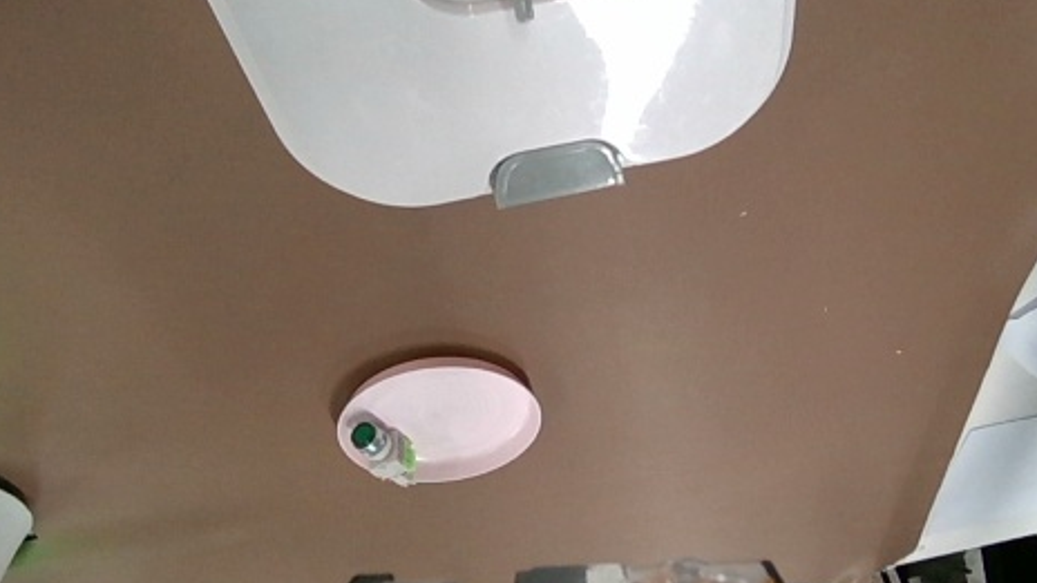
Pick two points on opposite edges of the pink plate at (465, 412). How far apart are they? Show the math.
Actual span ≈ 18.3 cm
Edges: (337, 428), (540, 411)
Span in pixels = √((540 - 337)² + (428 - 411)²) = 204 px
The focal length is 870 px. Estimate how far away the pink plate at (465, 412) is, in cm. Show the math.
Depth = focal length · actual span / span in pixels = 870 · 18.3 / 204 = 78.0 cm
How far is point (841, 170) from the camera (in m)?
0.68
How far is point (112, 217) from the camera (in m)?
0.57
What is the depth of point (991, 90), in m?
0.65
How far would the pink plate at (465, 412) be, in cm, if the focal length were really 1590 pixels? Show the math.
Depth = focal length · actual span / span in pixels = 1590 · 18.3 / 204 = 142.6 cm
